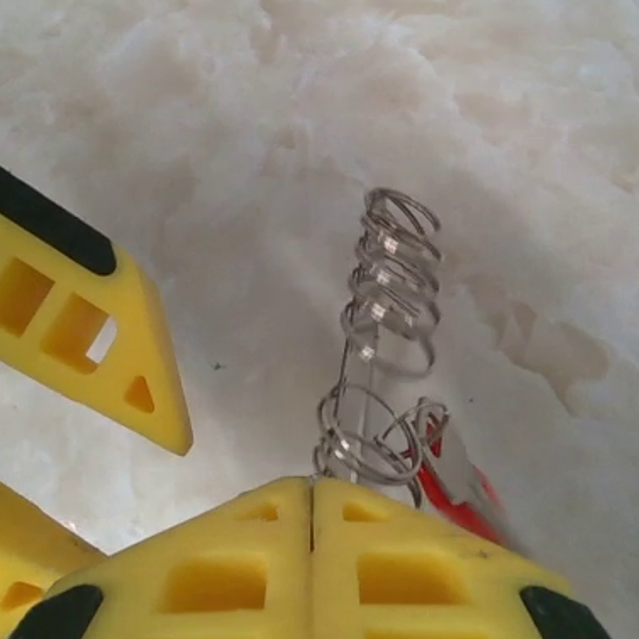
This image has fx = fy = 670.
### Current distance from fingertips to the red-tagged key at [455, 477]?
0.148 m

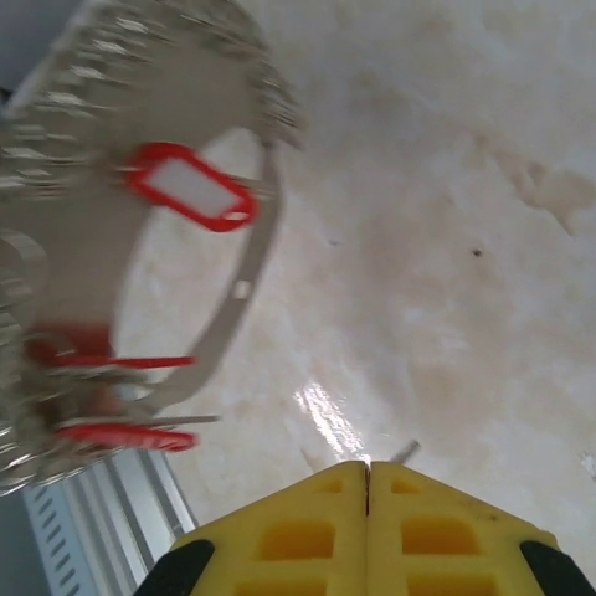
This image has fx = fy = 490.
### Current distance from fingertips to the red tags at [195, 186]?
0.111 m

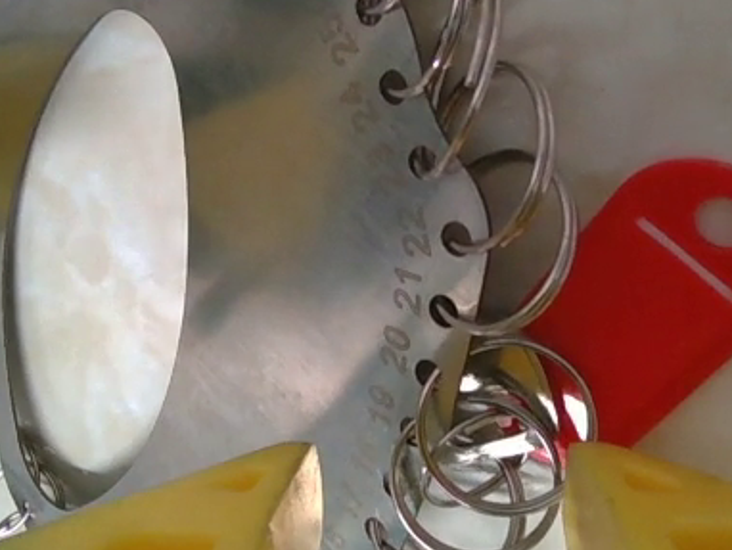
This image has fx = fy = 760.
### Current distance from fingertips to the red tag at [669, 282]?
0.037 m

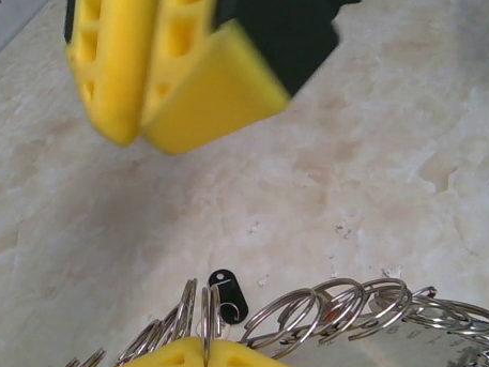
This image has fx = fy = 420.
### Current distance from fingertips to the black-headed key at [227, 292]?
0.236 m

